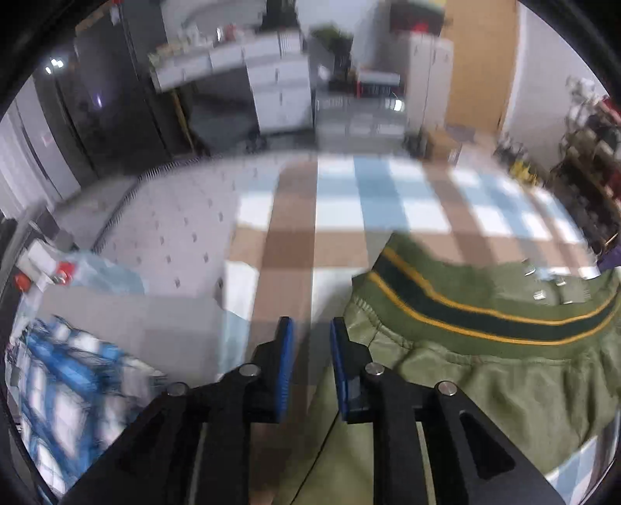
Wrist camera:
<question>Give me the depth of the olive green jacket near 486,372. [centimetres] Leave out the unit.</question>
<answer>13.3</answer>
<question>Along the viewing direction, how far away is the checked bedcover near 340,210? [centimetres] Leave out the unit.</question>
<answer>29.6</answer>
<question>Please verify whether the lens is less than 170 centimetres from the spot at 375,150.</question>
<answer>yes</answer>
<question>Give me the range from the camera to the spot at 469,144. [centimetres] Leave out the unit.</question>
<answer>127.7</answer>
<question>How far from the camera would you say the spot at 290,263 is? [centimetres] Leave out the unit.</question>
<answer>25.2</answer>
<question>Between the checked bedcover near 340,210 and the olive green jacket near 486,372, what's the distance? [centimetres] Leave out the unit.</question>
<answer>24.2</answer>
